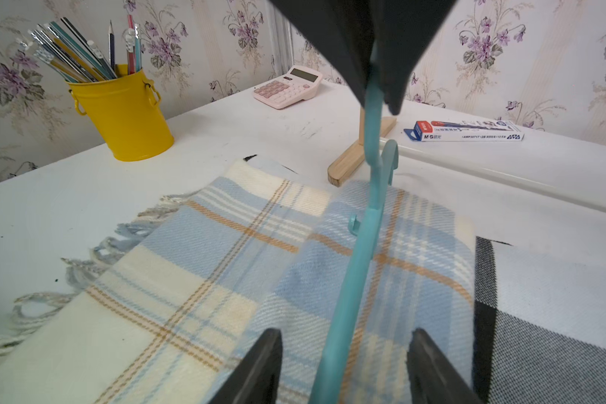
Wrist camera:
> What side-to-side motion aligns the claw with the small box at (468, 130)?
223 mm right.
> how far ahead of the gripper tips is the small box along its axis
387 mm.
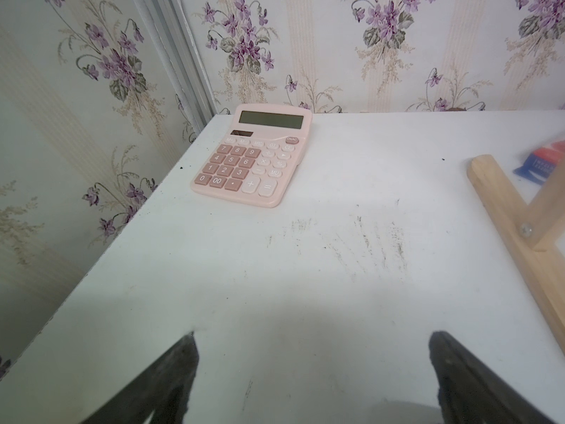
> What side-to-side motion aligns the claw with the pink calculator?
83 mm left.
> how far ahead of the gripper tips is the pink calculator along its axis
210 mm.
